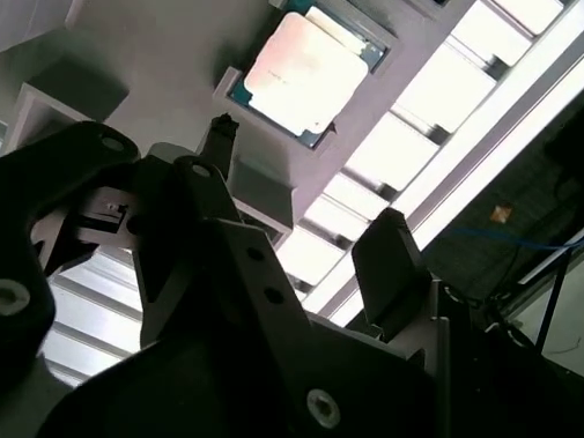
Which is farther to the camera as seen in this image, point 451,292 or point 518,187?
point 518,187

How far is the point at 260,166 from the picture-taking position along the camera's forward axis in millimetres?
234

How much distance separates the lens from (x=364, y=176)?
0.246 meters

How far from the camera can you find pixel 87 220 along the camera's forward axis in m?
0.102

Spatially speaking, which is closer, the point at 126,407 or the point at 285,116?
the point at 126,407

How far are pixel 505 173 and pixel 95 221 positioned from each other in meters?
1.209

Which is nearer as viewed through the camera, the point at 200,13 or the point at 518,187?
the point at 200,13

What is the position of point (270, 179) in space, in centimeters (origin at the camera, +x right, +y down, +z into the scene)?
(-1.1, -2.0, 23.4)

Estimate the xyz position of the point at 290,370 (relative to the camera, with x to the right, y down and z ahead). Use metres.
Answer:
(0.000, 0.023, 0.069)

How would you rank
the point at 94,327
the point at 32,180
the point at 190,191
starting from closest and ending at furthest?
the point at 32,180, the point at 190,191, the point at 94,327

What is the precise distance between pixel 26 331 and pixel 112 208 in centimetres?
4.6

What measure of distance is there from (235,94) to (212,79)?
16mm

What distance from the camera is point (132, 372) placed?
6.5cm

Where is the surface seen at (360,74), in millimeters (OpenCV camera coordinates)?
(29, -62, 197)

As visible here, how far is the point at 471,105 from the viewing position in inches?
8.91

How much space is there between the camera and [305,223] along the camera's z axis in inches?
10.31

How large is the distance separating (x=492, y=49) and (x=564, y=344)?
1367mm

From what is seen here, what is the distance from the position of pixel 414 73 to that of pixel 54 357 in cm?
29.7

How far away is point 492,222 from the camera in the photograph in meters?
1.235

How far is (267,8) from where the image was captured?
193 mm

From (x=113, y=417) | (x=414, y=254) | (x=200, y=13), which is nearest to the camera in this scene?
(x=113, y=417)

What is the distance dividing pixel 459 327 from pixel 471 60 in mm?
153

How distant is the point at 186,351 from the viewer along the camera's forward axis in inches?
2.85
